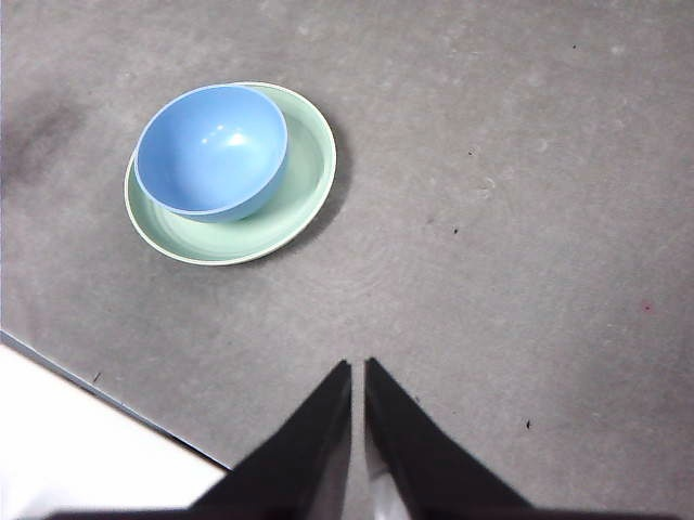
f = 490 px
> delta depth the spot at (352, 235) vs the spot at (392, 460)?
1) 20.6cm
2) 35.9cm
2) 35.9cm
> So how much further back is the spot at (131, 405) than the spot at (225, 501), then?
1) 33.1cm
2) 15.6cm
1) 33.1cm
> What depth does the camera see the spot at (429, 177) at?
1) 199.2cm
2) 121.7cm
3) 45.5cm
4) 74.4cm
3) 45.5cm
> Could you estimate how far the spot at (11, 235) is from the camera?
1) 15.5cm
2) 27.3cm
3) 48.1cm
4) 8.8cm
3) 48.1cm
